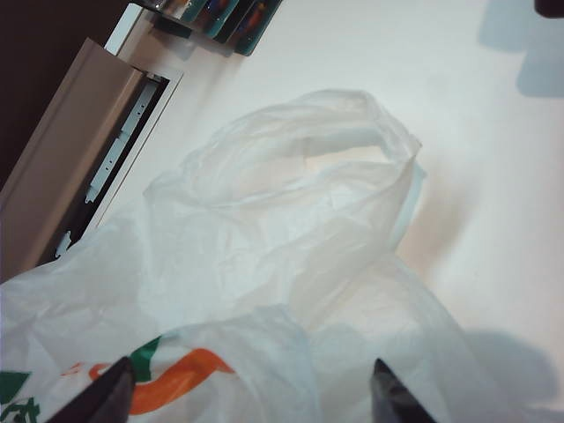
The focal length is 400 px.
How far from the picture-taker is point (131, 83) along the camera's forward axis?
46.8 cm

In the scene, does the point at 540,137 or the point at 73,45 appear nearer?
the point at 540,137

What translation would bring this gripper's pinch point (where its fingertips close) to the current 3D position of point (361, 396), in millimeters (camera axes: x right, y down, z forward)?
(46, 55, 109)

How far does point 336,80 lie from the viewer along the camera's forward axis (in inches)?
11.60

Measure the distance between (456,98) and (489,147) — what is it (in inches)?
1.55

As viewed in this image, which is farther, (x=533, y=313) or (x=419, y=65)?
(x=419, y=65)

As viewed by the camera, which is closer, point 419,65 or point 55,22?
point 419,65

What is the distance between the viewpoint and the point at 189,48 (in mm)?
420

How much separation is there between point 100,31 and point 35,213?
22.6 centimetres

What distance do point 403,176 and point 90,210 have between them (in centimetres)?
34.5

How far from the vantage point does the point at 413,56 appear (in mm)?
264

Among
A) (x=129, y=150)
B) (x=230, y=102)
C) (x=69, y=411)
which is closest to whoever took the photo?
(x=69, y=411)

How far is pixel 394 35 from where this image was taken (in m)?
0.278

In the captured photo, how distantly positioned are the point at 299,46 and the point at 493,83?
6.28 inches

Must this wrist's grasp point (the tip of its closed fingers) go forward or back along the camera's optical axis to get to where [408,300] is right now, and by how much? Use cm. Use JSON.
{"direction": "forward", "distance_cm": 11.9}

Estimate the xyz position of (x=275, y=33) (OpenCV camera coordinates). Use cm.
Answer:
(-1.2, -15.6, 35.0)

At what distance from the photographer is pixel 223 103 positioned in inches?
14.19

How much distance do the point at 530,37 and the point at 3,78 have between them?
18.98 inches

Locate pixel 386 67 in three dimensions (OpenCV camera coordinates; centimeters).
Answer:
(6.6, -9.9, 27.3)

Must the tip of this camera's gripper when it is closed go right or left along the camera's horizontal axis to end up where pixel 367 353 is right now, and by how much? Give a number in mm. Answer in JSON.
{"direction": "right", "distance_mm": 50}

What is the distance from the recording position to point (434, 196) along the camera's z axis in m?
0.228

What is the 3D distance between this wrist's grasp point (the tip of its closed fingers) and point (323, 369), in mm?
132

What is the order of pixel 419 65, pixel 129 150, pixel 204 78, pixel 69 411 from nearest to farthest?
pixel 69 411 → pixel 419 65 → pixel 204 78 → pixel 129 150

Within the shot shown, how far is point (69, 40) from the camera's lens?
1.483ft

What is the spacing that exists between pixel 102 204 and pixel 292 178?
0.245 m

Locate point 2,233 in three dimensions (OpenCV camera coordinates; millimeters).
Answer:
(-324, 24, 452)

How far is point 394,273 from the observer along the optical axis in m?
0.222
